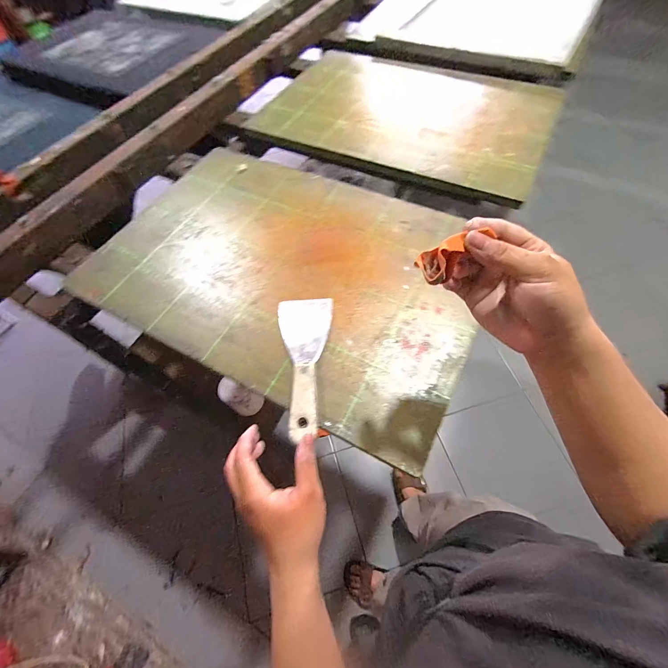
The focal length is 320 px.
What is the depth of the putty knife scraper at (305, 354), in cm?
40.6
